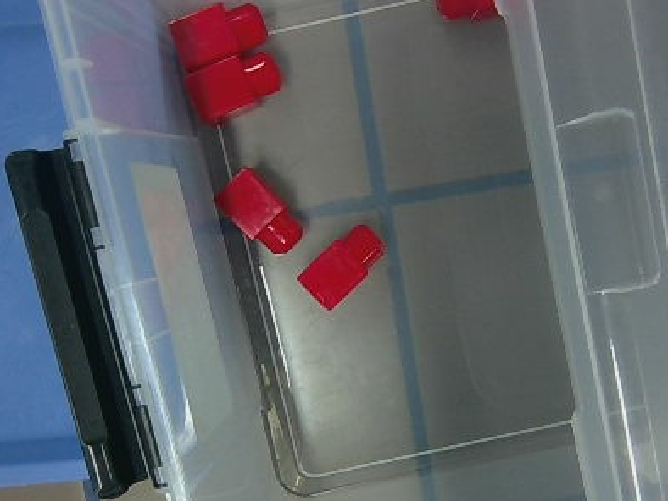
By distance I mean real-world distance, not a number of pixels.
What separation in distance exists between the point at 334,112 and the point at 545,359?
222 mm

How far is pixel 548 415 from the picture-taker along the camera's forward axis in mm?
540

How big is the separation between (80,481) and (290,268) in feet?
0.70

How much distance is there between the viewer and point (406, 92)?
1.742ft

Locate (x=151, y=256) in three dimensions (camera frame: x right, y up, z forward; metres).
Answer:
(-0.091, -0.003, 0.395)

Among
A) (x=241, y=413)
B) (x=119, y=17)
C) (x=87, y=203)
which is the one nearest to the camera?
(x=87, y=203)

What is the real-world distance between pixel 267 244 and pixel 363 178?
3.21 inches

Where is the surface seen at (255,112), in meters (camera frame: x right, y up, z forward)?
(-0.052, 0.091, 0.532)

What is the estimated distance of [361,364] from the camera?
54.1 cm

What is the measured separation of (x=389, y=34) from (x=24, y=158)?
257 millimetres

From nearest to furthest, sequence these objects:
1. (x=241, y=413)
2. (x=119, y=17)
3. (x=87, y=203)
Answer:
(x=87, y=203), (x=119, y=17), (x=241, y=413)

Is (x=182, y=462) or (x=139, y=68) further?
(x=139, y=68)

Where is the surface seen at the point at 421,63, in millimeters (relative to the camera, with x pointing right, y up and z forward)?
(58, 123, 530)

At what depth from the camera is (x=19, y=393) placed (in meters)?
0.55

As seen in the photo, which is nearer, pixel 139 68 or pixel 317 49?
pixel 139 68

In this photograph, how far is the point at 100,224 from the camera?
1.232 ft

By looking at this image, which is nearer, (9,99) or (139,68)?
(139,68)

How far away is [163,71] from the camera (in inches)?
19.07

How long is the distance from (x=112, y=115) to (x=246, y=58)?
0.14m

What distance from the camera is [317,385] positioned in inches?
21.33

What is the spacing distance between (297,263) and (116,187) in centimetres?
18.3

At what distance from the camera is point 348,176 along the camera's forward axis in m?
0.54

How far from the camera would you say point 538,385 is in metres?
0.54
